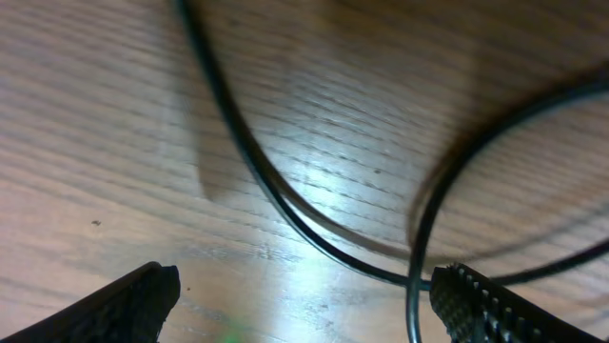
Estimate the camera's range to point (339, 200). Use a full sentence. From the viewpoint of this photo, point (339, 200) is 0.115m away.
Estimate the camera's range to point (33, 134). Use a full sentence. From the viewpoint of this photo, point (33, 134) is 0.107m away.
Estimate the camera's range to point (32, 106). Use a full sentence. From the viewpoint of this photo, point (32, 106) is 0.101m away.
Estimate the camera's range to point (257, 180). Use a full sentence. From the viewpoint of this photo, point (257, 180) is 0.111m away.
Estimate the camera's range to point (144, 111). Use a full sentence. From the viewpoint of this photo, point (144, 111) is 0.099m away.
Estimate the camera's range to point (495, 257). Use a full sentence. From the viewpoint of this photo, point (495, 257) is 0.126m away.
